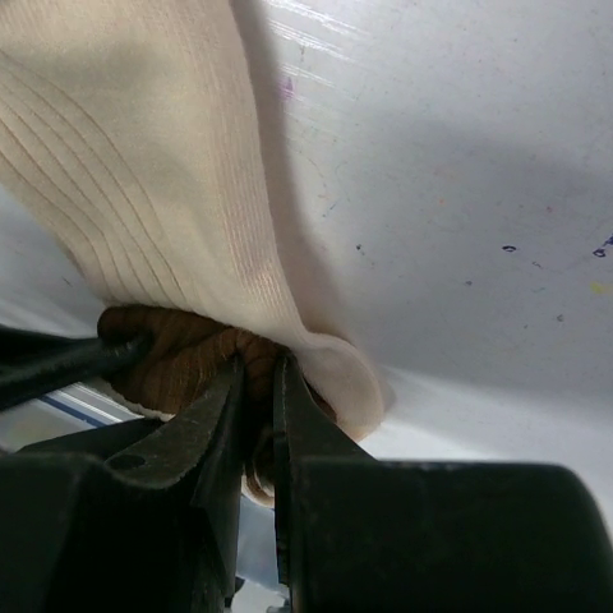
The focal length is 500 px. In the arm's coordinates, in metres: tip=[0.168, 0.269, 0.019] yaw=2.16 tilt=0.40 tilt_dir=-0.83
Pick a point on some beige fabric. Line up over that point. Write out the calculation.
Beige fabric: pixel (110, 109)
Where the gripper would land: (278, 335)
Offset right in the picture ≈ -0.034 m
Offset up in the picture ≈ 0.072 m
Picture right, in the arm's axes = (cos(yaw), sin(yaw)) = (cos(2.16), sin(2.16)) = (-0.556, 0.831)
Picture up, in the arm's axes = (-sin(yaw), cos(yaw)) = (-0.831, -0.556)
Move = offset right · picture right + offset up · picture up = -0.034 · (-0.556, 0.831) + 0.072 · (-0.831, -0.556) = (-0.041, -0.068) m
Goal = tip + move = (0.168, 0.269) + (-0.041, -0.068) = (0.127, 0.201) m
Distance to move = √((-0.041)² + (-0.068)²) = 0.079 m
Lined up to begin with (within 0.02 m)? 0.079 ≥ 0.02, so no
